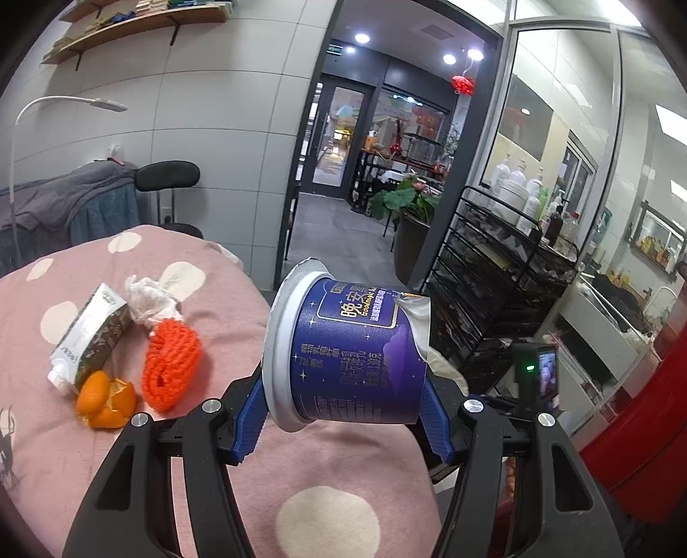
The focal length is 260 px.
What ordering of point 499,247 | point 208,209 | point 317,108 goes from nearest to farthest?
1. point 499,247
2. point 208,209
3. point 317,108

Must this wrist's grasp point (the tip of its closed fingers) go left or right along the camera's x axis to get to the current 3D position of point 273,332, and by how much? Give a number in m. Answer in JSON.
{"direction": "left", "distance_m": 0.026}

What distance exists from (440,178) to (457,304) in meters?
3.73

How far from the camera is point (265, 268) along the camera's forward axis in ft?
4.67

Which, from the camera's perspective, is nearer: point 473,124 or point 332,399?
point 332,399

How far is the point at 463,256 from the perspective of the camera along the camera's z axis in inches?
39.80

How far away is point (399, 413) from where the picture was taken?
0.09 metres

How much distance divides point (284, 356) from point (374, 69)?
4.66 m

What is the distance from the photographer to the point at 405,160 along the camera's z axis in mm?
3874

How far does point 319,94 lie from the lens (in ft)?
10.75

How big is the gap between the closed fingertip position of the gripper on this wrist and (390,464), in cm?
12.4

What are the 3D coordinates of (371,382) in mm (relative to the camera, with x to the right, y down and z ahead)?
(10, 33, 89)

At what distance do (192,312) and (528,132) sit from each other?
1.92 m

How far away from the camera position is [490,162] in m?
1.24

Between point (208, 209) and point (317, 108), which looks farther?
point (317, 108)

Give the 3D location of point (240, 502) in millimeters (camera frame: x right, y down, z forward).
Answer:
(-67, 137, 116)

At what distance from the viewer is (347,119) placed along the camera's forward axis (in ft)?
11.88

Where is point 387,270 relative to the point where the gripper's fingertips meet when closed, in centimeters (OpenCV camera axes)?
(40.0, -20.0, 230.3)

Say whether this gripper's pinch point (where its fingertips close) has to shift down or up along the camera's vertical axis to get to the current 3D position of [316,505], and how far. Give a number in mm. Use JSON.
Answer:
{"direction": "down", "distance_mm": 106}

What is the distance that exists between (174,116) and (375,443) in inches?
54.59

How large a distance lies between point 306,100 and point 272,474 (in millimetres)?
1289

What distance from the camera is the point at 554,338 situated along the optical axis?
0.94 metres

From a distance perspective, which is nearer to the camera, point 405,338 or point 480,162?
point 405,338

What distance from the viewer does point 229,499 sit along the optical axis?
0.142 feet

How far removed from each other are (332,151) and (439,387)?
4.45 metres

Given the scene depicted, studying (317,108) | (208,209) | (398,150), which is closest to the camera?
(208,209)

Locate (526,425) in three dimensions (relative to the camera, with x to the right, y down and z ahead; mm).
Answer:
(65, 49, 68)
